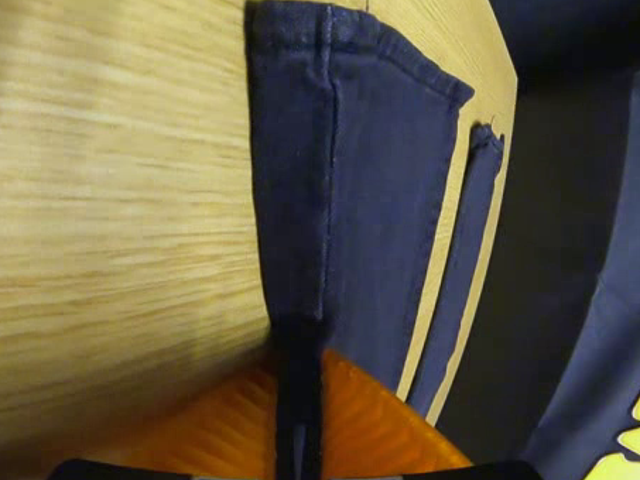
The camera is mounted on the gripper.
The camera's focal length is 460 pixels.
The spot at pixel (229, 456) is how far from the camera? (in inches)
3.5 inches.
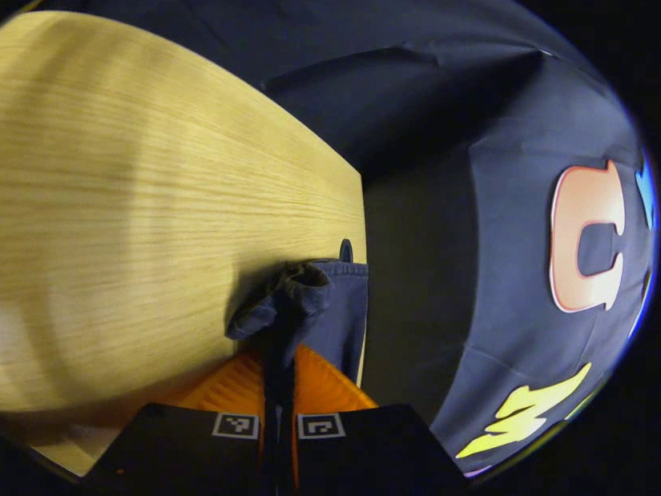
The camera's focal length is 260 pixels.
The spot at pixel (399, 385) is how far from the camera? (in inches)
20.8 inches.
